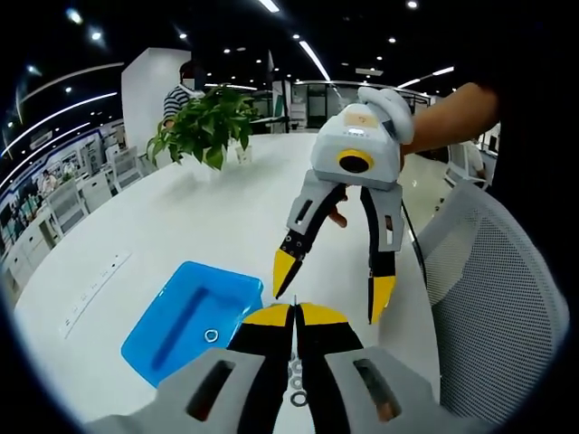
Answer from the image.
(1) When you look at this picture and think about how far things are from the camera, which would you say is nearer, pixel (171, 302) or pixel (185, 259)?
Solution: pixel (171, 302)
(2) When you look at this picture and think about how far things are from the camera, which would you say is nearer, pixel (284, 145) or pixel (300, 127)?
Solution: pixel (284, 145)
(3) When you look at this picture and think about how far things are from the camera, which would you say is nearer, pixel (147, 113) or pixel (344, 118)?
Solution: pixel (344, 118)
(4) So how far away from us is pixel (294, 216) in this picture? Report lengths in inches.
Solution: 7.3 inches
